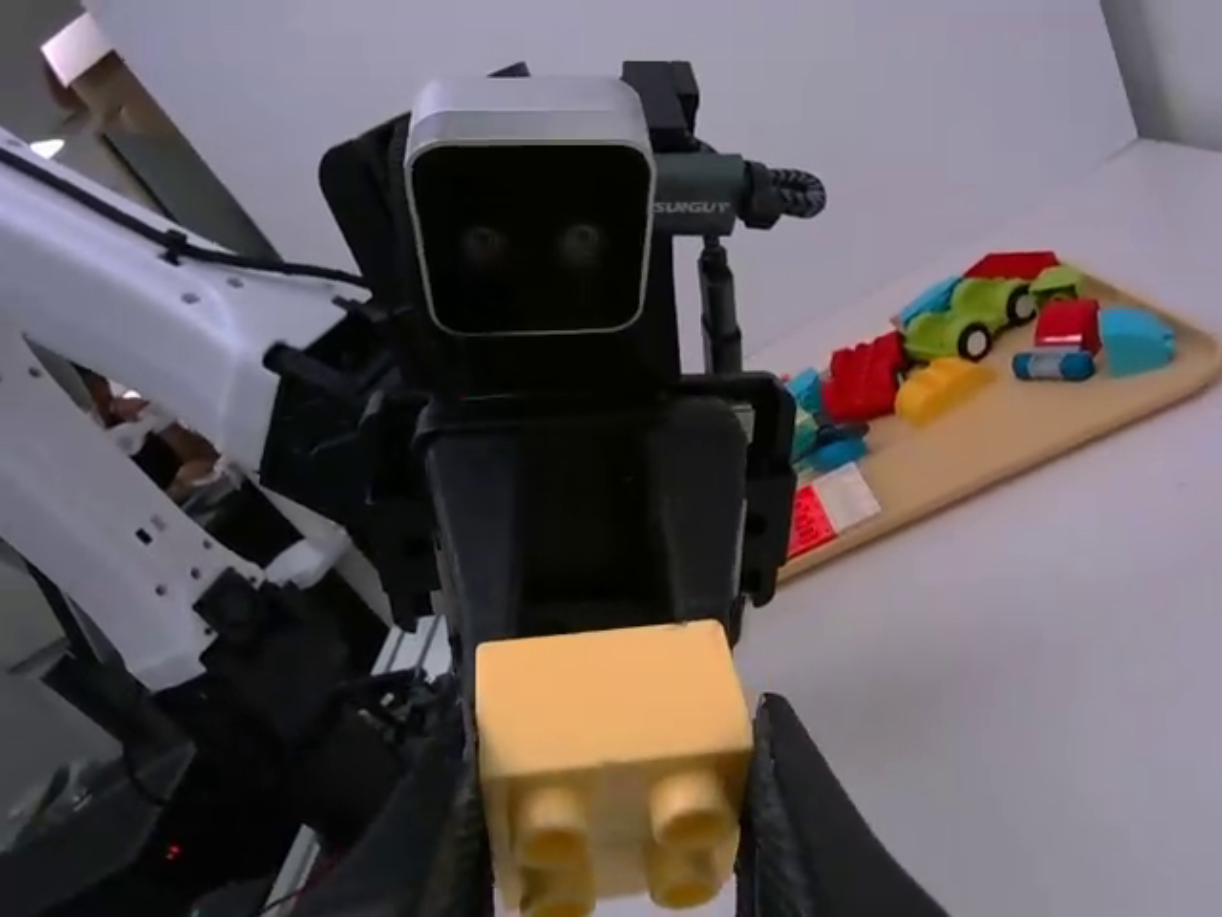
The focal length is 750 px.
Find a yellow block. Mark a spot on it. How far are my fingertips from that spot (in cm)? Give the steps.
Where the fingertips would meet: at (618, 742), depth ≈ 9.5 cm
Yellow block: at (940, 386), depth ≈ 51.8 cm
Forward = object depth - fingertip depth = 51.8 - 9.5 = 42.3 cm
Right of the fingertips ≈ 22.6 cm
Down from the fingertips ≈ -9.1 cm
Distance = sqrt(forward^2 + right^2 + down^2) = sqrt(42.3^2 + 22.6^2 + (-9.1)^2) = 48.8 cm
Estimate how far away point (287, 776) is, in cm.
40.3
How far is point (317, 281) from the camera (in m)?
0.30
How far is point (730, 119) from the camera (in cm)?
71.0
